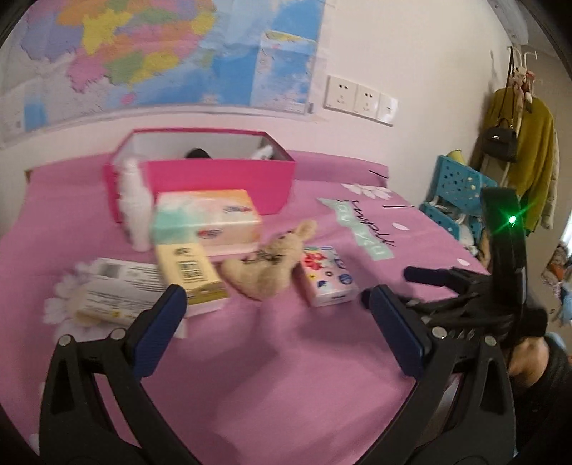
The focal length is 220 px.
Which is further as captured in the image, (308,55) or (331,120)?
(331,120)

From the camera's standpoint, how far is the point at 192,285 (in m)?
0.178

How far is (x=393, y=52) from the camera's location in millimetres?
412

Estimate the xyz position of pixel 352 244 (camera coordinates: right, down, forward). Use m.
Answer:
(0.115, 0.031, 0.321)

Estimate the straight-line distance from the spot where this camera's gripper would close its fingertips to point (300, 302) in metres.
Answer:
0.105

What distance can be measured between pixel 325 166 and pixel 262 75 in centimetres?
27.4

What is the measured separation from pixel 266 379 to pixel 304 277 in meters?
0.114

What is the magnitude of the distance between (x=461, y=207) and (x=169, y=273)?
0.932 meters

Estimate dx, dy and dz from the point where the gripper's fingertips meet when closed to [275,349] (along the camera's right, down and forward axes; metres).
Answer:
(-0.002, 0.075, 0.042)

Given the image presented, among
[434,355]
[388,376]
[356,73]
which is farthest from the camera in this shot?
[356,73]

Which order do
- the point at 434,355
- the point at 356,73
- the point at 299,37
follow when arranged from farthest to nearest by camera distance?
the point at 356,73, the point at 299,37, the point at 434,355

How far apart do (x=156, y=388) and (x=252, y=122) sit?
492mm

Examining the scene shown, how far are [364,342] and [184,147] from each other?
44.2 centimetres

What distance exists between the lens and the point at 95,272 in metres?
0.178

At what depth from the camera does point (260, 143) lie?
1.487 feet

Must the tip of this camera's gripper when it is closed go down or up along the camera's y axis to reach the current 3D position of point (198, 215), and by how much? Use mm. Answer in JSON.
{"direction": "up", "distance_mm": 45}

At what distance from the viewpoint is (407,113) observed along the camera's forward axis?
540 millimetres

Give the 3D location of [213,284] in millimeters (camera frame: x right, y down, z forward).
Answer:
(-59, 55, 194)

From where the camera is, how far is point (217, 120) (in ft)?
1.399

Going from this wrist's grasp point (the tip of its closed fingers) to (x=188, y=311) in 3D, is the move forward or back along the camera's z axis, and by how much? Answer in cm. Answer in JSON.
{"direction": "forward", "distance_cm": 3.7}

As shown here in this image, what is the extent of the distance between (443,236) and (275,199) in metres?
0.384

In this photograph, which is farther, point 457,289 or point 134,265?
point 134,265

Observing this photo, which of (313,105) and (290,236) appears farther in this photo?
(313,105)

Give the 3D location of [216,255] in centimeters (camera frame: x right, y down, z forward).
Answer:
(-7.1, 3.6, 25.1)

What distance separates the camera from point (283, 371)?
0.155 meters

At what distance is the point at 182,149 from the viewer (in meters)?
0.399

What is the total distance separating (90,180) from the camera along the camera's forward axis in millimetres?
346
